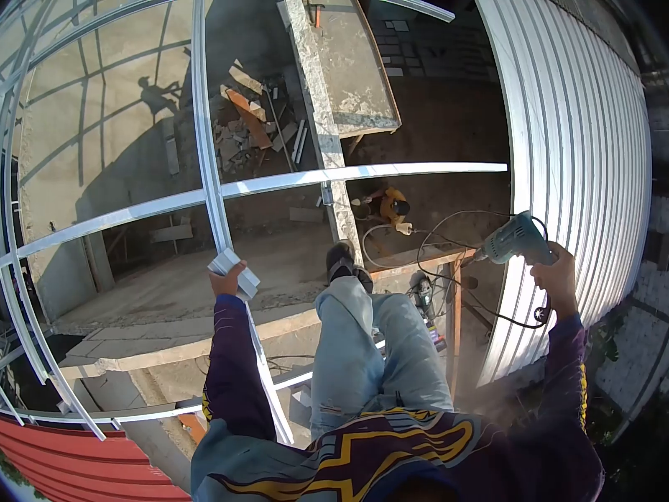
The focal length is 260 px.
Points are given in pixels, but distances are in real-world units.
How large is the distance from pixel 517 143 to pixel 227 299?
220.7 centimetres

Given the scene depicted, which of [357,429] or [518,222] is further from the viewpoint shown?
[518,222]

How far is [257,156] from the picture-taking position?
13.149 feet

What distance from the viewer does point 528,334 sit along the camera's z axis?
7.445 feet

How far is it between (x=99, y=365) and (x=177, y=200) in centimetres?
102.3

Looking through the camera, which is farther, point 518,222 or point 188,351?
point 188,351

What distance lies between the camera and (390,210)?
305.1 cm

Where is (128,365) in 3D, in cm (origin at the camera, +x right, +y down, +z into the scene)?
(-96.7, 55.8, 83.2)

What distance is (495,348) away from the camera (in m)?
2.342

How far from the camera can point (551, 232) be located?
191.6cm

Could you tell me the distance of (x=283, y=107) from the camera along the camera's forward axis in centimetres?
386.6

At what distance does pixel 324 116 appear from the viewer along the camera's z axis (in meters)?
1.020

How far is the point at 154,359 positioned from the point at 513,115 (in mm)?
2777

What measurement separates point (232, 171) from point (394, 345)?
4.376 metres

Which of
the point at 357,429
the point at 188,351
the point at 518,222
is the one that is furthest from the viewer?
the point at 188,351

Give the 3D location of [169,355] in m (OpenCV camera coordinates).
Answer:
(-0.727, 0.477, 0.905)

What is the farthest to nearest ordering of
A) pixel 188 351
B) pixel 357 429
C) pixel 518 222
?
1. pixel 188 351
2. pixel 518 222
3. pixel 357 429

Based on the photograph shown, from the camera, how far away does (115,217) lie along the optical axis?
0.558 metres

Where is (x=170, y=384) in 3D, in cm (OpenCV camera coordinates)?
(-128.9, 108.5, 153.5)

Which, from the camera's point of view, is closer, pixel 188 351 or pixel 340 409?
pixel 340 409

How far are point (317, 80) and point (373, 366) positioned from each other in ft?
3.722

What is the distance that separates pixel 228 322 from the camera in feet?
1.648

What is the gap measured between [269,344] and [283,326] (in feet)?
1.777
